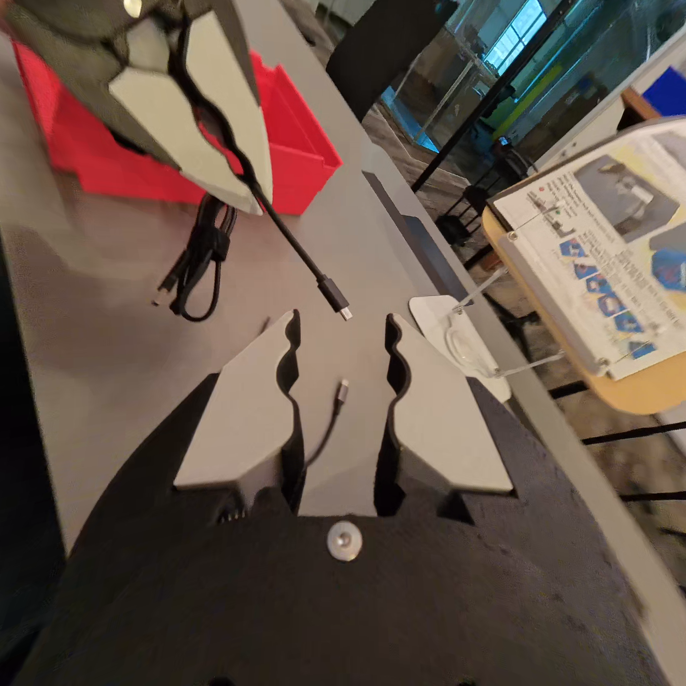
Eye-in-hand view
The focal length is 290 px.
**Less than 58 cm between the lens and the worktop at (111, 352)? Write 1 for yes and 0 for no.**
1

**Give the depth of the surface at (400, 207) relative to the camera. Use cm. Number only.**
68.0

**Find the depth of the surface at (192, 124). Use cm. Number only.**
15.6

**whats closer to the camera the surface at (487, 369) or the surface at (316, 85)**
surface at (487, 369)

**does the surface at (145, 0) sit further than 5.9 cm away from the lens
Write 1 for yes and 0 for no.**
1

**Report the depth value at the surface at (26, 294). Use cm. Number only.**
22.2

